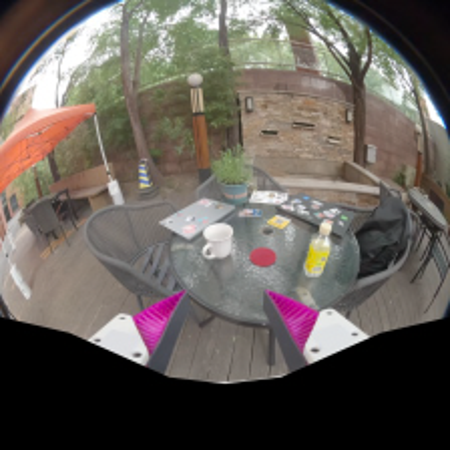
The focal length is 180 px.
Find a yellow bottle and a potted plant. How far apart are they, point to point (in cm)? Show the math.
Yellow bottle: pixel (320, 244), depth ≈ 41.7 cm
Potted plant: pixel (232, 171), depth ≈ 83.3 cm
Gap across the image ≈ 38.0 cm
Depth gap = 83.3 − 41.7 = 41.6 cm
Total distance = √(gap across the image² + depth gap²) = √(38.0² + 41.6²) = 56.3 cm
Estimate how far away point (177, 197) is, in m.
3.026
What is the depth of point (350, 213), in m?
0.710
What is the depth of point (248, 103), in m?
2.770
